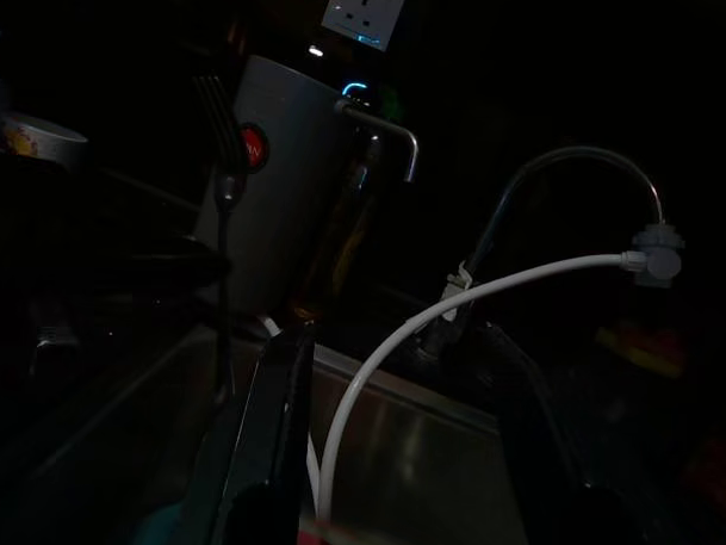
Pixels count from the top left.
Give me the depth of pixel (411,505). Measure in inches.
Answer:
21.5 inches
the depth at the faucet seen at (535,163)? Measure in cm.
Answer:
52.1 centimetres
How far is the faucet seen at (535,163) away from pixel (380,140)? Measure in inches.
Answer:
6.6 inches
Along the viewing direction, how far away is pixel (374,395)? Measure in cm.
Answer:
53.3 centimetres
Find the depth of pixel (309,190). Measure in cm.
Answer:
47.2 centimetres
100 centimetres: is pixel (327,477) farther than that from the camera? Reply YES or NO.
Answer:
NO
